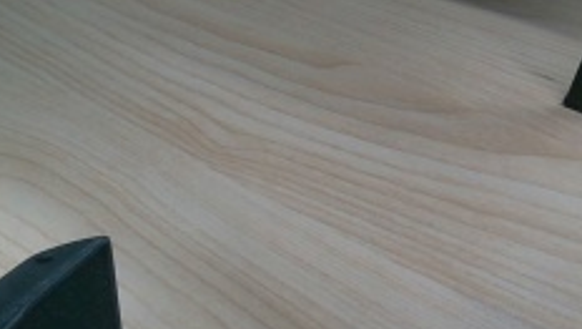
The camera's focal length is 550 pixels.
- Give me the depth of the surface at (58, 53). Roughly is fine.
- Depth: 16 cm.
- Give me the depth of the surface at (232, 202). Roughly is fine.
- Depth: 12 cm.
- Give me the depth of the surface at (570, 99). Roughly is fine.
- Depth: 15 cm.
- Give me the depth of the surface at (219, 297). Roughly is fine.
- Depth: 10 cm.
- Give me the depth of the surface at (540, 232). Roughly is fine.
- Depth: 11 cm.
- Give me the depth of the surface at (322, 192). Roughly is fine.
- Depth: 12 cm.
